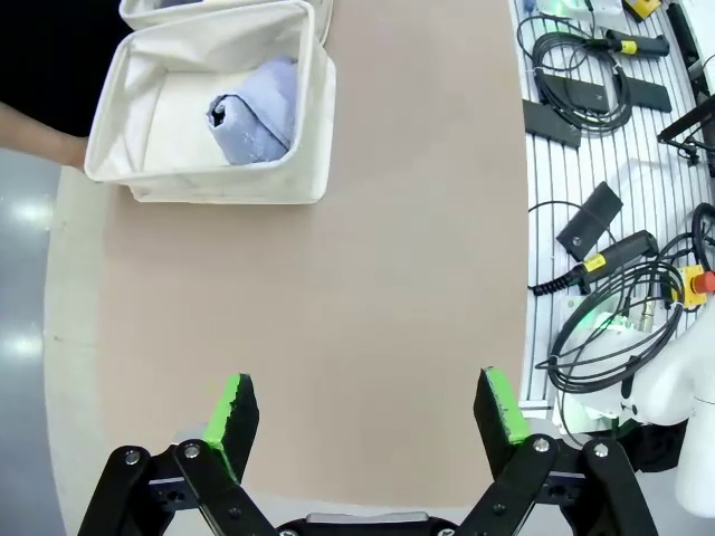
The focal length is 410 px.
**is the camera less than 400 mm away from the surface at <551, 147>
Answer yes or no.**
no

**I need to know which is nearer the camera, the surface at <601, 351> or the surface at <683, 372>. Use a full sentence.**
Comparing how far the surface at <601, 351> and the surface at <683, 372> are from the camera, the nearer is the surface at <683, 372>.

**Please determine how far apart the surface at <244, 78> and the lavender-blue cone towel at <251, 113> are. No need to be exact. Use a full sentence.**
The actual distance between the surface at <244, 78> and the lavender-blue cone towel at <251, 113> is close to 219 mm.

